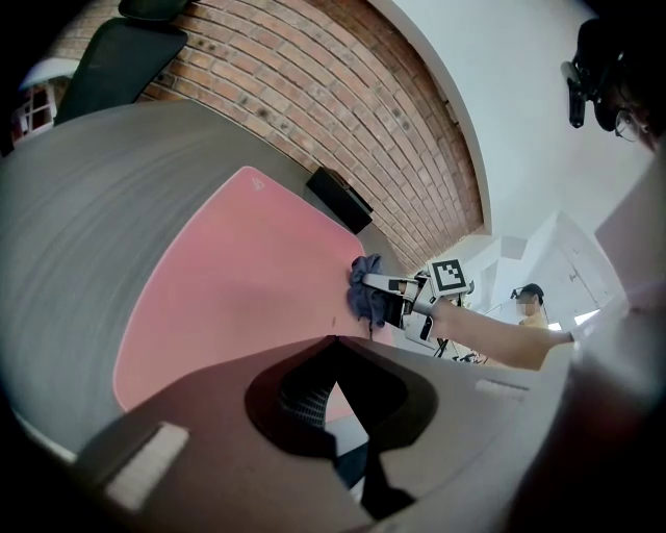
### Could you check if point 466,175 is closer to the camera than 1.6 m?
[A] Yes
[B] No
A

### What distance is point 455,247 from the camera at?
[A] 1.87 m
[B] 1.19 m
B

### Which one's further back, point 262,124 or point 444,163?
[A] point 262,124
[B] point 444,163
B

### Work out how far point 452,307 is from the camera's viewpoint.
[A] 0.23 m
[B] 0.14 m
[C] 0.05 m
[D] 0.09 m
A

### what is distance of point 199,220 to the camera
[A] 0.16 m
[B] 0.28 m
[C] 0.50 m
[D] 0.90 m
A

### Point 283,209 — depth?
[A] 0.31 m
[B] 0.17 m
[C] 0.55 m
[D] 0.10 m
A

